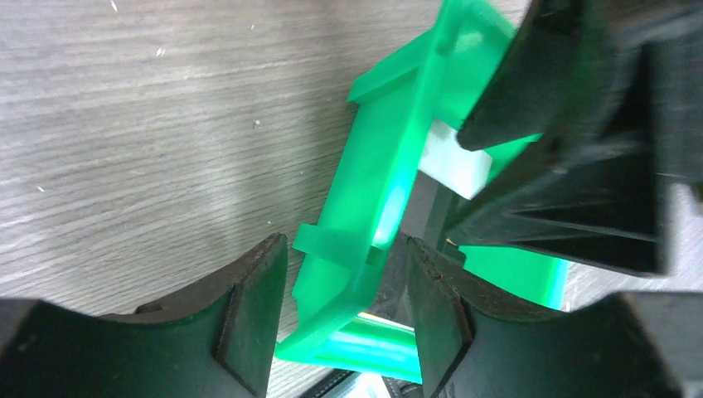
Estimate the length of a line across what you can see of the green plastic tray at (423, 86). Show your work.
Actual size ≈ 15.6 cm
Edge pixels: (342, 367), (433, 26)
Apparent size = √((433 - 342)² + (367 - 26)²) = 353 px
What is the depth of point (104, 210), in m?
0.156
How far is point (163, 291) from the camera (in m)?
0.167
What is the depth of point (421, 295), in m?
0.116
